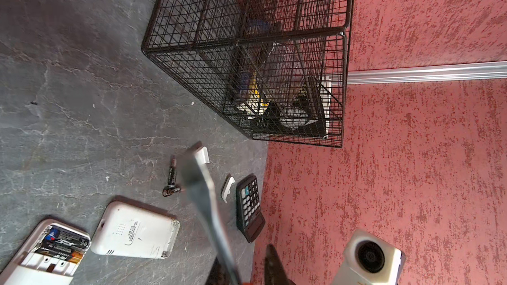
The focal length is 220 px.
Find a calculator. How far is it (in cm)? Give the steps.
Pixel: (250, 207)
Edges: (242, 179), (254, 240)
Size in the image = √((254 − 242)² + (240 − 179)²) = 62 px
Real size ≈ 15.9 cm
Depth = focal length × real size ÷ size in the image = 220 × 15.9 ÷ 62 = 56.4 cm
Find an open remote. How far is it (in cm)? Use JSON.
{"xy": [22, 284], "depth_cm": 17.9}
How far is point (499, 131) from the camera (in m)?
0.605
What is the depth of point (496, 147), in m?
0.600
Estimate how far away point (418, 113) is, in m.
0.691
